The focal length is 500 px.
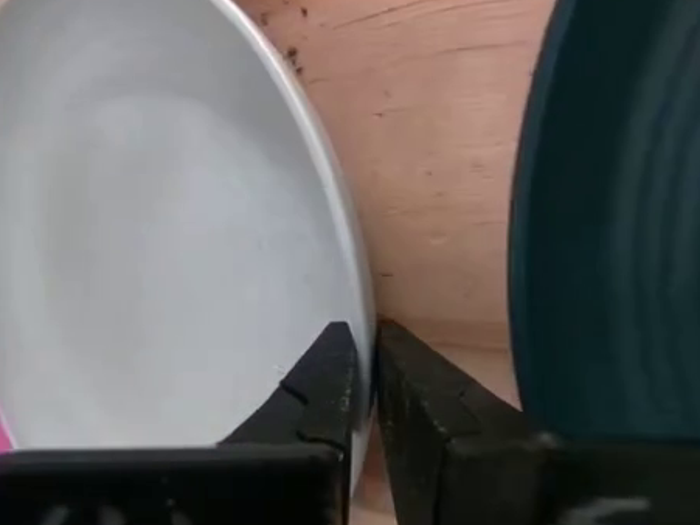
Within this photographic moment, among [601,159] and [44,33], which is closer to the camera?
[601,159]

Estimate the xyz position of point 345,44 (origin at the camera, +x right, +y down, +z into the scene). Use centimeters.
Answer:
(-0.1, -5.2, 11.8)

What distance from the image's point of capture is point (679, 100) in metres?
0.083

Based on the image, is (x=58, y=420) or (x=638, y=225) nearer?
(x=638, y=225)

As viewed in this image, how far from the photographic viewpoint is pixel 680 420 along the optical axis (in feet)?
0.296

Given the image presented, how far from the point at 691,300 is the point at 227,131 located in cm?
10.9

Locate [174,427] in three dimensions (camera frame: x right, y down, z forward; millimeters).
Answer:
(-58, 55, 164)

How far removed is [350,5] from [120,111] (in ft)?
0.268

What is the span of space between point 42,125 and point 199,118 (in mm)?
72

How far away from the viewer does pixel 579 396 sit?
9.8 cm

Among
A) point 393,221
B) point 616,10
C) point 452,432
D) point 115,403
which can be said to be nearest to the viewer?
point 452,432

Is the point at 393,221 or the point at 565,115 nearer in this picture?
the point at 565,115

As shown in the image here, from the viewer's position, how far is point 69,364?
0.182 meters

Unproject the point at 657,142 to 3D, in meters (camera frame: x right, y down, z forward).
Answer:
(0.050, -0.020, 0.086)

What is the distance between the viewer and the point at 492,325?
0.110 metres

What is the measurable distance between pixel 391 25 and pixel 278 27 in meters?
0.033

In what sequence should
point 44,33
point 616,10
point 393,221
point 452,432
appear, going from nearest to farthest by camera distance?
point 452,432 < point 616,10 < point 393,221 < point 44,33

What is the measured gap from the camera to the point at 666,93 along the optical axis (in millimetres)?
84

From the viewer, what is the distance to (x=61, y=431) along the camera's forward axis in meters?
0.177

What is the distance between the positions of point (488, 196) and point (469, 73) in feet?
0.083

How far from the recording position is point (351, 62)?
0.387 ft

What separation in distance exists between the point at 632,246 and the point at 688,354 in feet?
0.066

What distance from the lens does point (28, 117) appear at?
0.544ft
